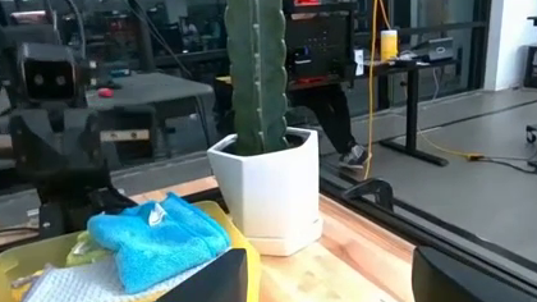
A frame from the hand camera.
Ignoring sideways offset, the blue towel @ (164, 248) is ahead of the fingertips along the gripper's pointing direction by 26.1 cm.
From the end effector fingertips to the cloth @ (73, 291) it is 35.7 cm.
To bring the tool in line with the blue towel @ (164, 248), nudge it left.
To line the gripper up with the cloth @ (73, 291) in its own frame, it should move 21.7 cm to the left and 16.4 cm down.
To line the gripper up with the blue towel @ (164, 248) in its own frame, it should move 13.7 cm to the left and 13.5 cm down.
